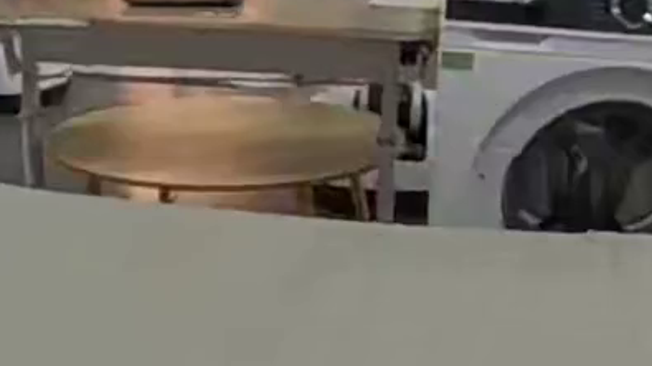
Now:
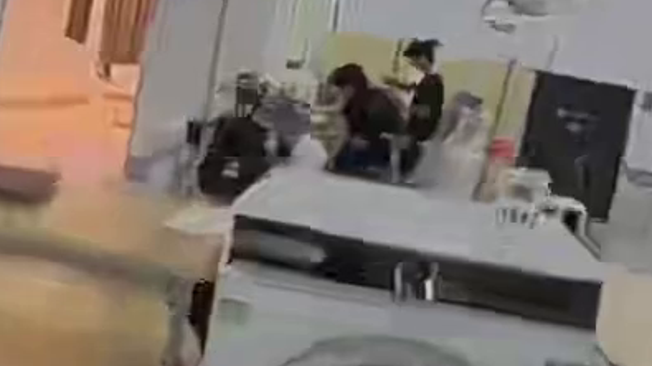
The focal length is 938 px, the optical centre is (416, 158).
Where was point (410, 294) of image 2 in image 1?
[627, 24]
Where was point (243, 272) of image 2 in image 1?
[462, 25]
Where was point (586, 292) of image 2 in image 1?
out of view
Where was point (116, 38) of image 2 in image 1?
out of view
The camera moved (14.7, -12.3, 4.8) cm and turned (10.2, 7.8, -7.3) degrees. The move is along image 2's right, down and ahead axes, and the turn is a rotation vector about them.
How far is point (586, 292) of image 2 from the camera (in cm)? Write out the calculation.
Same point in image 1: out of view, so can't triangulate
Depth by eye ≈ 140.4 cm
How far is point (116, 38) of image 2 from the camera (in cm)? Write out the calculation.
Same point in image 1: out of view, so can't triangulate
Depth by eye ≈ 670.0 cm
